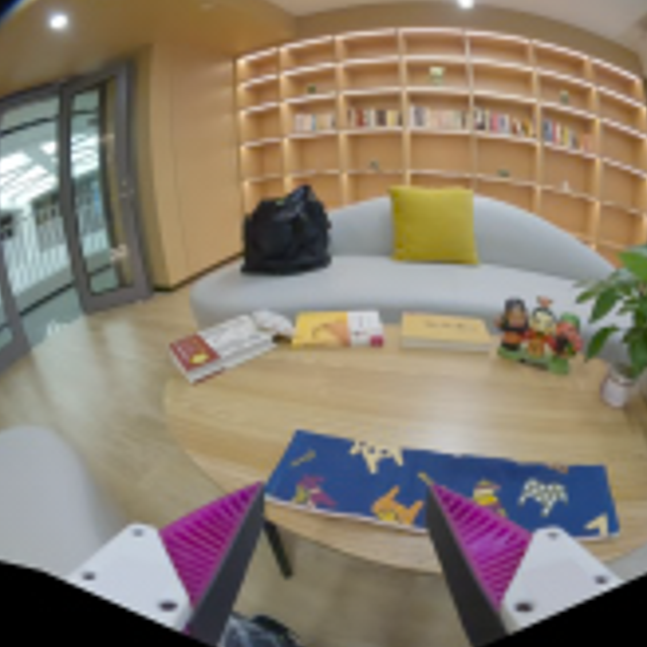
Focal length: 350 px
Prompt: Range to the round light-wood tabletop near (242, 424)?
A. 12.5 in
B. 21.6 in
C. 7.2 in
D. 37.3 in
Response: B

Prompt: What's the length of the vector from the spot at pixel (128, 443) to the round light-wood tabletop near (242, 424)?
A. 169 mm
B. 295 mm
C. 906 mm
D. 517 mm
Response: C

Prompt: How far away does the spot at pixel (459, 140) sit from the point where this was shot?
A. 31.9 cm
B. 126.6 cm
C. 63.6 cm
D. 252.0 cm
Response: D

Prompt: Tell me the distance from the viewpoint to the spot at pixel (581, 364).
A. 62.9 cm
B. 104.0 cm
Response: A

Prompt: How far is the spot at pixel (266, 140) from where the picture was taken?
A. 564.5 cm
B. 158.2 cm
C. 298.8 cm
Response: C

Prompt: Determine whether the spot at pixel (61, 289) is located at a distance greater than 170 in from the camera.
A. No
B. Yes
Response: A

